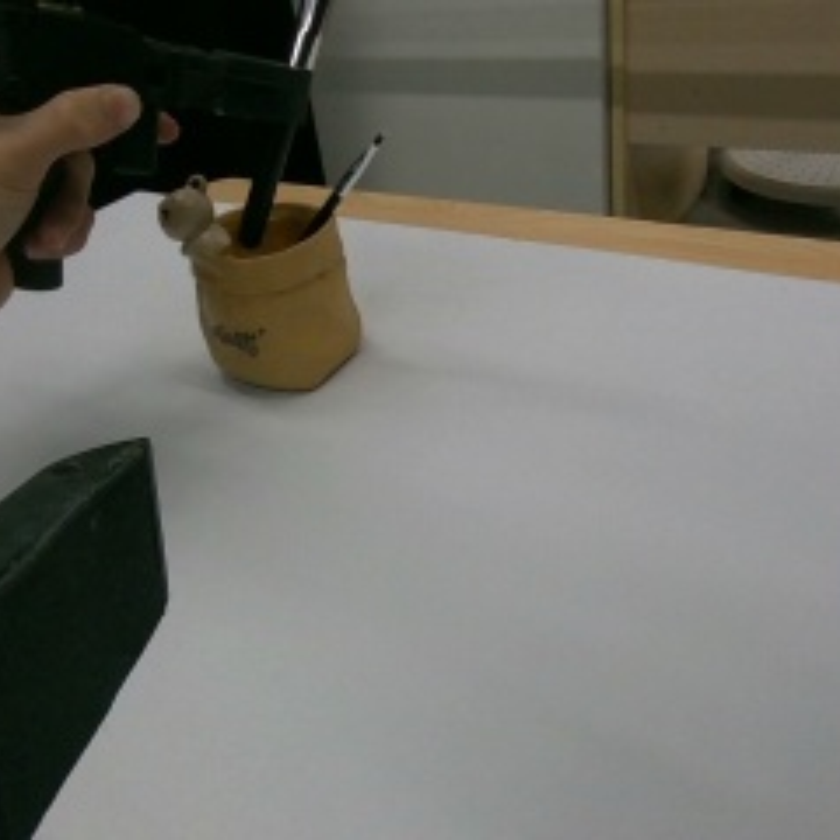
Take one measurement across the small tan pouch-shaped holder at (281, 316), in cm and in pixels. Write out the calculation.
Physical span ≈ 7.4 cm
Edge pixels: (202, 311), (347, 289)
Span in the image = √((347 - 202)² + (311 - 289)²) = 147 px
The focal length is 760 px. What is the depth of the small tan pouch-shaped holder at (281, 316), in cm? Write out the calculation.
Distance from the camera = focal length · physical span / span in the image = 760 · 7.4 / 147 = 38.3 cm
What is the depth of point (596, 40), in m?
1.396
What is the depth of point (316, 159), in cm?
157.9
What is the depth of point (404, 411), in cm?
36.9
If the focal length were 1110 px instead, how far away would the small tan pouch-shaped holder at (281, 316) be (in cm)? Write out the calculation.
Distance from the camera = focal length · physical span / span in the image = 1110 · 7.4 / 147 = 55.9 cm
